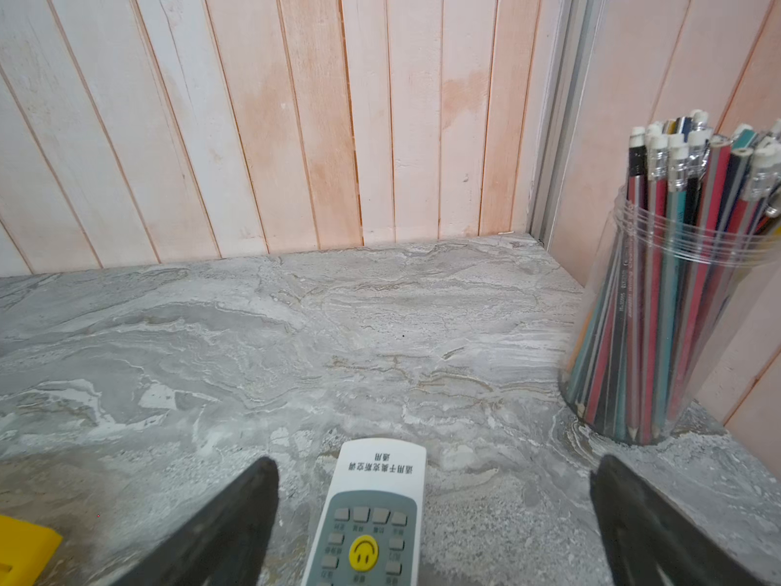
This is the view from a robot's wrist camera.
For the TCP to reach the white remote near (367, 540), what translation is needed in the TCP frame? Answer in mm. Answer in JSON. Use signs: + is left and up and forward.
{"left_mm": 33, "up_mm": -96, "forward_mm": 33}

